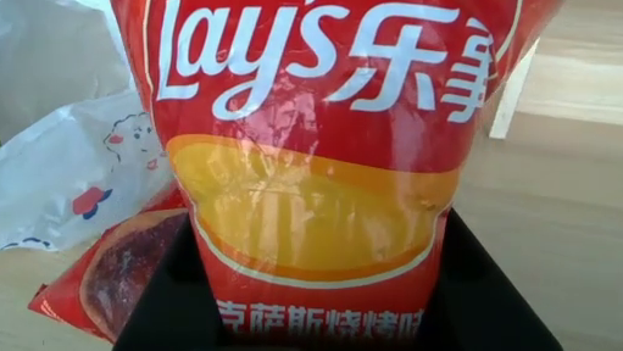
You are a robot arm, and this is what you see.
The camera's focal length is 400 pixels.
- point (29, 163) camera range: 23.2 centimeters
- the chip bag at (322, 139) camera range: 6.1 centimeters
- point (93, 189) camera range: 26.1 centimeters
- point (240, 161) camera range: 6.3 centimeters
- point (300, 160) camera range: 6.1 centimeters
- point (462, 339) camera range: 6.8 centimeters
